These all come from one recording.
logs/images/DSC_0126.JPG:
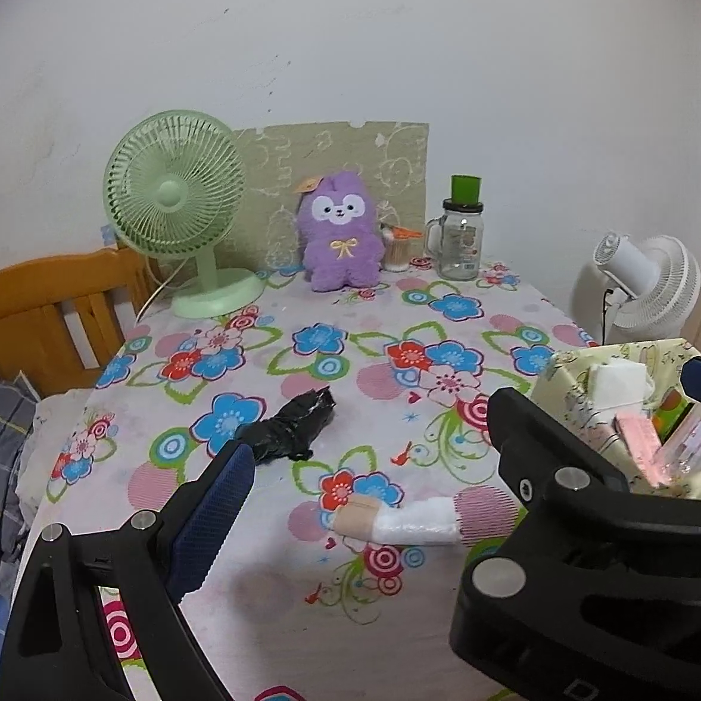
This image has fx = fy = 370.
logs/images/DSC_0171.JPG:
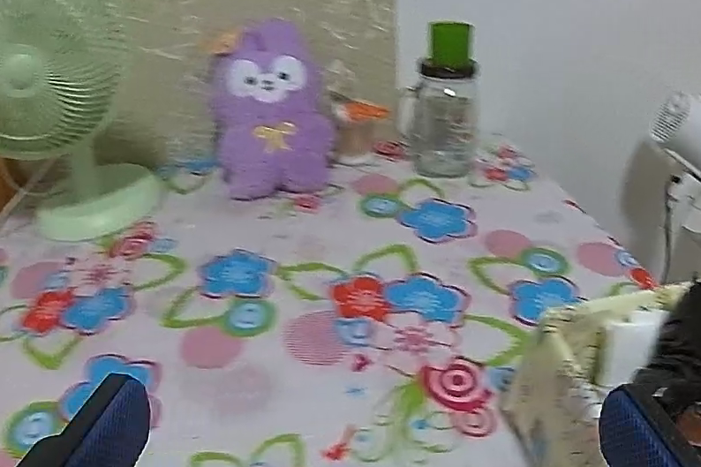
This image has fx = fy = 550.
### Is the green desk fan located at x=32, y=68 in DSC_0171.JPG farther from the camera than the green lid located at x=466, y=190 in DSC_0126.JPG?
no

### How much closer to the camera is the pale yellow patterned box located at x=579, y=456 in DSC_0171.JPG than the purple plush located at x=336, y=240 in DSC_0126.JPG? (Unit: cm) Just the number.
34.4

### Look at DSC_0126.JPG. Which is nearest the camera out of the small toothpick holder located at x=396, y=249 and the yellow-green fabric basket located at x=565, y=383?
yellow-green fabric basket

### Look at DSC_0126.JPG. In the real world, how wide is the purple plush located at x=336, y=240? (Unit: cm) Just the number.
13.0

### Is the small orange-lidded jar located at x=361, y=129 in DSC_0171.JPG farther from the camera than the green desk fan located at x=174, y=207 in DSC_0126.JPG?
yes

